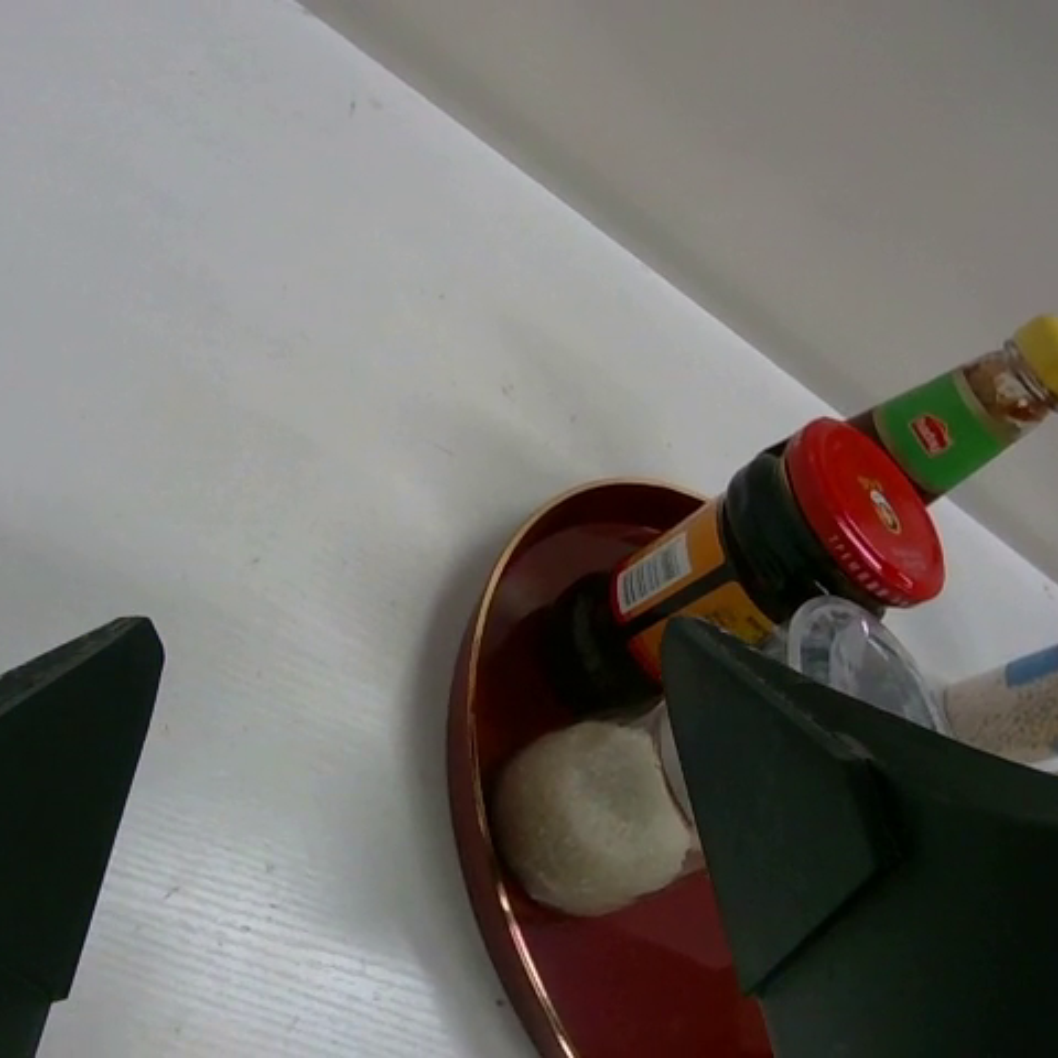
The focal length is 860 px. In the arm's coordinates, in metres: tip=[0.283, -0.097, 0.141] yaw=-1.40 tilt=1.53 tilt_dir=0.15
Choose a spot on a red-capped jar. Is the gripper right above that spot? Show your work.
Red-capped jar: pixel (814, 519)
Where the gripper would land: (150, 835)
Offset right in the image: about 0.135 m
Offset up in the image: about 0.080 m
Image right, in the arm's axes = (cos(yaw), sin(yaw)) = (cos(-1.40), sin(-1.40)) = (0.170, -0.985)
Image up, in the arm's axes = (-sin(yaw), cos(yaw)) = (0.985, 0.170)
Move = offset right * image right + offset up * image up = 0.135 * (0.170, -0.985) + 0.080 * (0.985, 0.170) = (0.102, -0.119) m
New position = tip + move = (0.283, -0.097) + (0.102, -0.119) = (0.385, -0.216) m
Distance to move = sqrt(0.102^2 + (-0.119)^2) = 0.157 m
Lined up (within 0.02 m)? 0.157 >= 0.02, so no
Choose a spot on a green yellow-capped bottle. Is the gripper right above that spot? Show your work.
Green yellow-capped bottle: pixel (957, 419)
Where the gripper would land: (150, 835)
Offset right in the image: about 0.203 m
Offset up in the image: about 0.138 m
Image right, in the arm's axes = (cos(yaw), sin(yaw)) = (cos(-1.40), sin(-1.40)) = (0.170, -0.985)
Image up, in the arm's axes = (-sin(yaw), cos(yaw)) = (0.985, 0.170)
Move = offset right * image right + offset up * image up = 0.203 * (0.170, -0.985) + 0.138 * (0.985, 0.170) = (0.170, -0.176) m
New position = tip + move = (0.283, -0.097) + (0.170, -0.176) = (0.453, -0.273) m
Distance to move = sqrt(0.170^2 + (-0.176)^2) = 0.245 m
Lined up (within 0.02 m)? 0.245 >= 0.02, so no
